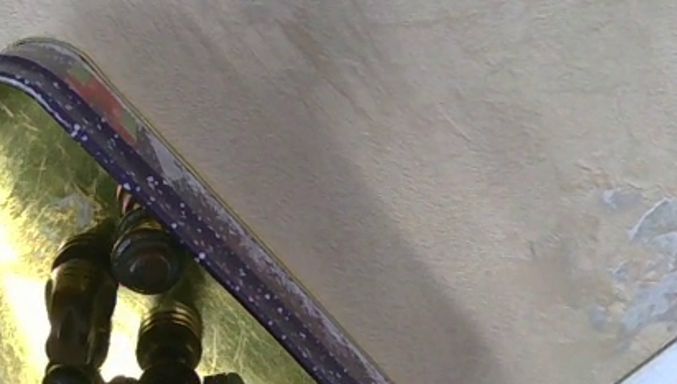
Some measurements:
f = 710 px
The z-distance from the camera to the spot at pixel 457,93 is eighteen centimetres.
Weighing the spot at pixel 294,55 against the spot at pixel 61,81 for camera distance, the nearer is the spot at pixel 61,81.
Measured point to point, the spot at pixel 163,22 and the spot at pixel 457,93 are seven centimetres apart.
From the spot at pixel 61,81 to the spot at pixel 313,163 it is seven centimetres.
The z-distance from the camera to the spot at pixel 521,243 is nineteen centimetres.
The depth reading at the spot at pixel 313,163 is eighteen centimetres.
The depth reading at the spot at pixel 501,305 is twenty centimetres.
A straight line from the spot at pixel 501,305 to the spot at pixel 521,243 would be two centimetres long.
